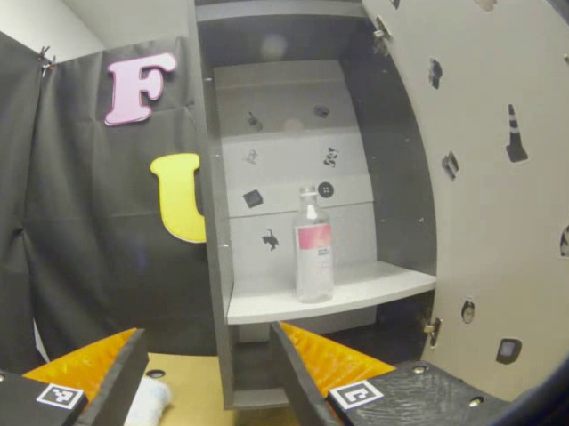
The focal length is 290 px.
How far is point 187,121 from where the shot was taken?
34.97 inches

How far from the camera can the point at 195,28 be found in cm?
38.1

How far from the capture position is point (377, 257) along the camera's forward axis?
2.278ft

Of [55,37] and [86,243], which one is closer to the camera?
[86,243]

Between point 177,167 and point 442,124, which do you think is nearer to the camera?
point 442,124

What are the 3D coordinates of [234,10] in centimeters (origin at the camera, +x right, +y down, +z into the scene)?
(-6.8, -45.7, 42.8)

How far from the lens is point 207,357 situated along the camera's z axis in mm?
814

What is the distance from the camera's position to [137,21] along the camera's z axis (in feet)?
5.909

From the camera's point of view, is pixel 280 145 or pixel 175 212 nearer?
pixel 280 145

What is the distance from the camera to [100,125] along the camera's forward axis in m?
0.847

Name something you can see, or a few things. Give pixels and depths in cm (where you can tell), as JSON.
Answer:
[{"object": "grey cabinet", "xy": [209, 218], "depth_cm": 37.7}, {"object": "clear bottle", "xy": [313, 256]}, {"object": "door", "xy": [503, 164]}, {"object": "white crumpled wad", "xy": [149, 405]}]

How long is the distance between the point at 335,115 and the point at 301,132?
115 mm

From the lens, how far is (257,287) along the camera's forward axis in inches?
22.62

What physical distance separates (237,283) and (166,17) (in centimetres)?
266.5

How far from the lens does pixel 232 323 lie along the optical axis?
1.331 feet

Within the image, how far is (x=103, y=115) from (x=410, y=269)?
1132mm

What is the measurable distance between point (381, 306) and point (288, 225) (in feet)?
1.130

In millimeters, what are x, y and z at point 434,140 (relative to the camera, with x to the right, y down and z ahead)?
(260, -124, 416)
